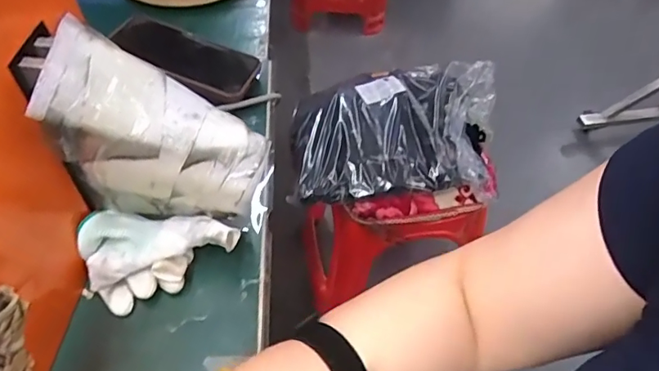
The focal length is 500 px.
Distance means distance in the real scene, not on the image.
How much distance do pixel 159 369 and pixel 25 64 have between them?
0.779 ft

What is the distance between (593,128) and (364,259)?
1.054 metres

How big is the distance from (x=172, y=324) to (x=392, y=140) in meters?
0.562

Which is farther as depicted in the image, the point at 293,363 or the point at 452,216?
the point at 452,216

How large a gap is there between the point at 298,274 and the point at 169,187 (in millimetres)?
782

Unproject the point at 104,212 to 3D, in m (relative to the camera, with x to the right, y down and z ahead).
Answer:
(-0.185, 0.022, 0.409)

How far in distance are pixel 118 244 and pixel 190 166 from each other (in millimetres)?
104

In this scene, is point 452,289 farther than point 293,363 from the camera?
Yes

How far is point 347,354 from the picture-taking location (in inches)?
12.69

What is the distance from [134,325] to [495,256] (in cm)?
27.7

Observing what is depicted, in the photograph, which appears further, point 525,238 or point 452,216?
point 452,216

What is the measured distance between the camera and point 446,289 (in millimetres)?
372

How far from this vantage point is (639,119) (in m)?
1.692

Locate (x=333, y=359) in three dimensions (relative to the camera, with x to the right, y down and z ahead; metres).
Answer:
(0.003, 0.112, 0.320)

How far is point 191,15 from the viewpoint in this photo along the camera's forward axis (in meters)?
0.676

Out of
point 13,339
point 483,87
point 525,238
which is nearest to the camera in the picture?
point 13,339

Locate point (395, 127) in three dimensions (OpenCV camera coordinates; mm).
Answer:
(115, -100, 864)

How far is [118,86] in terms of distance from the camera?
317 millimetres

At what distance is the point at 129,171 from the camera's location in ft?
1.149

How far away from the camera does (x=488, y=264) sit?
334 mm

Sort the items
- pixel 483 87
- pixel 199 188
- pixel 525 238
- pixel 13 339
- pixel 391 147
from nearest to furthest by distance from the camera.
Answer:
pixel 13 339 → pixel 525 238 → pixel 199 188 → pixel 391 147 → pixel 483 87

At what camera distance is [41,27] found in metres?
0.313

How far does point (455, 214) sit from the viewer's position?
2.814ft
